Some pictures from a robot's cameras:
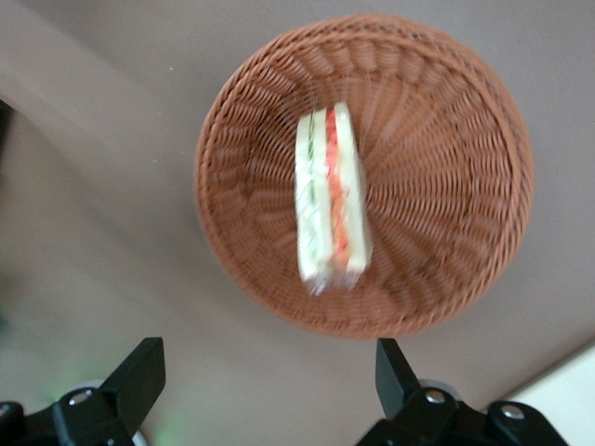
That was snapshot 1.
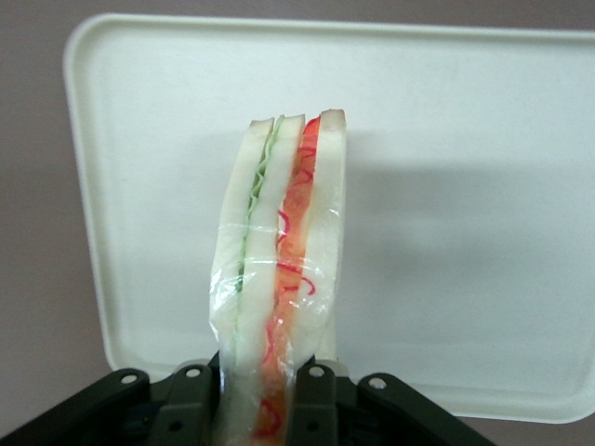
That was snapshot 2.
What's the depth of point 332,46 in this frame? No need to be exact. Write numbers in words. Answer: Twenty-one centimetres
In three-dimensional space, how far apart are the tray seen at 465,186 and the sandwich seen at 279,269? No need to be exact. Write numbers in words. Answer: Sixteen centimetres
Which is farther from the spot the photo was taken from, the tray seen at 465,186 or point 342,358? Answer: Point 342,358
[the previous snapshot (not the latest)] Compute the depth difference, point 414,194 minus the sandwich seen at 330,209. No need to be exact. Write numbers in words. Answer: Seven centimetres
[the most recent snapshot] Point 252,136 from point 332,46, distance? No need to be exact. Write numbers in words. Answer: Nine centimetres
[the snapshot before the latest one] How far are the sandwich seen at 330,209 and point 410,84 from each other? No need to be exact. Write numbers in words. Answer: Fourteen centimetres
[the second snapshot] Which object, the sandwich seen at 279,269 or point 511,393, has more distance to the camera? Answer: Point 511,393
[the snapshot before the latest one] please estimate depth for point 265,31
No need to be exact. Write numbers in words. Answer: Thirty-three centimetres
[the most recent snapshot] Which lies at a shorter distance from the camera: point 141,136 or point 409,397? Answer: Point 409,397
